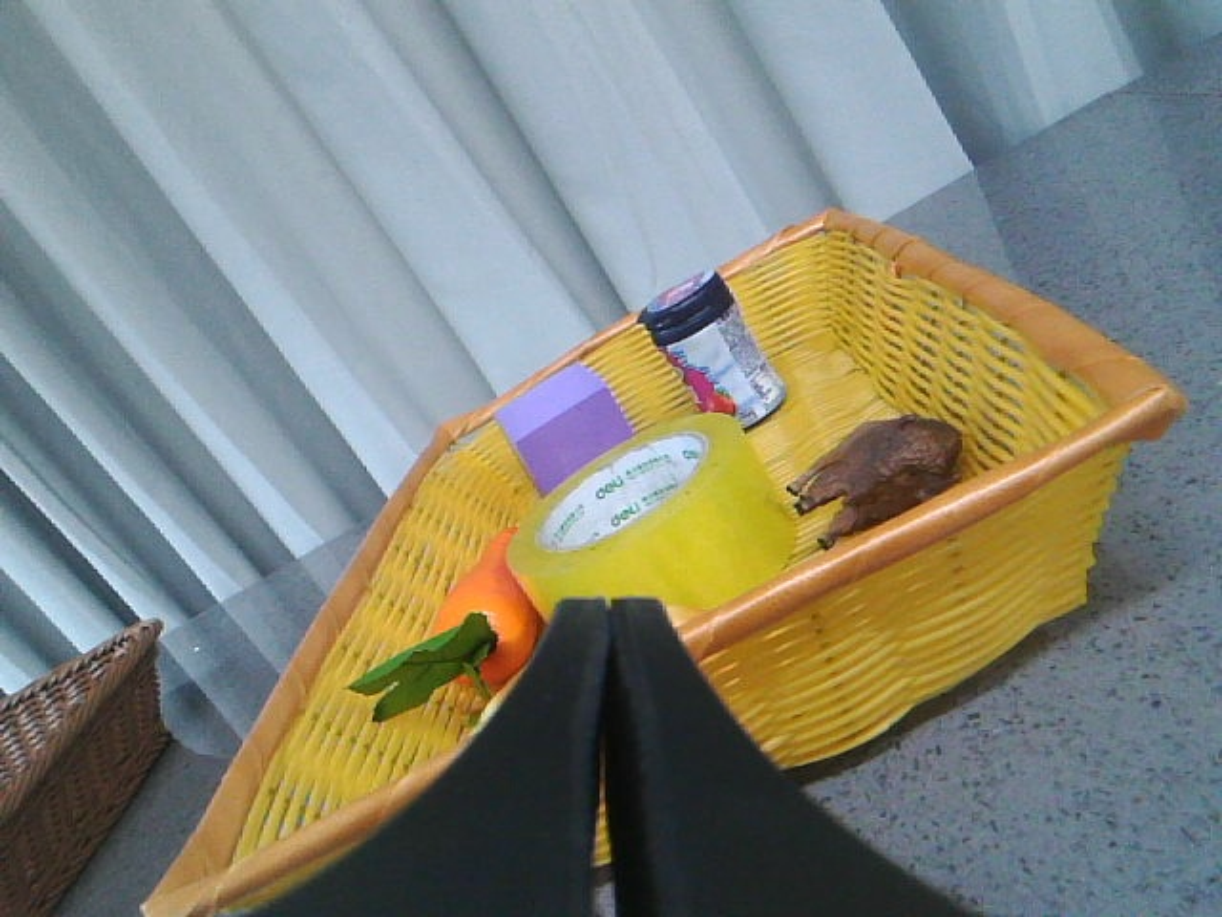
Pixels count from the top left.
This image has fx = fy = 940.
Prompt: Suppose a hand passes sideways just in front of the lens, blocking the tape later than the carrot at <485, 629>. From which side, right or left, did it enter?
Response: left

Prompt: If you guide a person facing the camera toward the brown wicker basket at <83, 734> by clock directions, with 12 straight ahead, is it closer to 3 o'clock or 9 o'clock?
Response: 3 o'clock

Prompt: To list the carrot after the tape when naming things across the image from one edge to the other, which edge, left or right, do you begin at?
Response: right

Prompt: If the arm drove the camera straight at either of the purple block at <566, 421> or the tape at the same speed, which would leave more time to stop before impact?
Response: the purple block

